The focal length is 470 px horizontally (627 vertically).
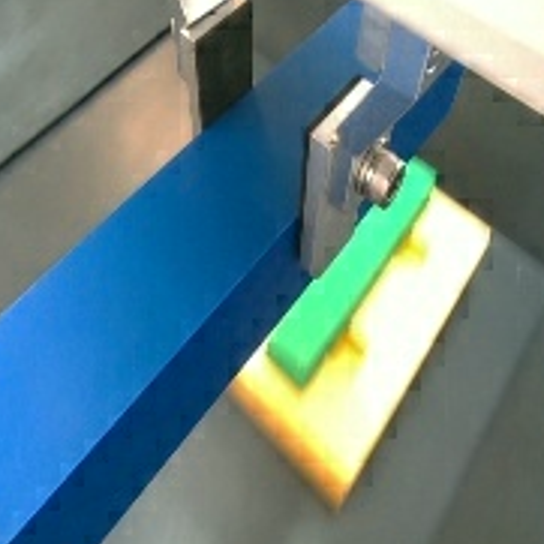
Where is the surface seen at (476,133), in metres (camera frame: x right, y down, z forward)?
(0.207, -0.105, 0.490)

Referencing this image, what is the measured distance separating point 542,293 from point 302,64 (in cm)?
43.0

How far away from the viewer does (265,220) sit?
0.125 metres

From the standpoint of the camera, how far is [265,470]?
0.399 metres

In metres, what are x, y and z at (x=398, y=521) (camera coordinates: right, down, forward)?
(0.104, 0.154, 0.386)

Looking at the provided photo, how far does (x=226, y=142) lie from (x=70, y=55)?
534 mm

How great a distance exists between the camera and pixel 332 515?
1.264 feet

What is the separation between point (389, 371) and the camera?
0.385 m

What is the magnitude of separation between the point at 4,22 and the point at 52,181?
0.156m

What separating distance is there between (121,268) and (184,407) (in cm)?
3.1

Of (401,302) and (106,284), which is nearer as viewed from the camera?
(106,284)

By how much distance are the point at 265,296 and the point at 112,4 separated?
23.33 inches

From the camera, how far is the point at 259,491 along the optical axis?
39.1cm

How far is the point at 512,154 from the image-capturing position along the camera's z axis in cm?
47.5

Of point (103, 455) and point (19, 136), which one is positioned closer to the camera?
point (103, 455)

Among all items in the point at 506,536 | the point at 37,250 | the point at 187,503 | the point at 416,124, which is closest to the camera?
the point at 416,124

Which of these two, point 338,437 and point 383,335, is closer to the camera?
point 338,437

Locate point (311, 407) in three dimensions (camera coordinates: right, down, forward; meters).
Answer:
(0.030, 0.080, 0.369)

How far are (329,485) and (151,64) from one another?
0.470 meters

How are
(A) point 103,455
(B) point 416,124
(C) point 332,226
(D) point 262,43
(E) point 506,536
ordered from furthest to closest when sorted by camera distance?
(D) point 262,43, (E) point 506,536, (B) point 416,124, (C) point 332,226, (A) point 103,455

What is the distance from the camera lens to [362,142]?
109 millimetres

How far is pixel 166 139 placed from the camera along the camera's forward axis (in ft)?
1.862

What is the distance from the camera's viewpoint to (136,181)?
0.536 meters
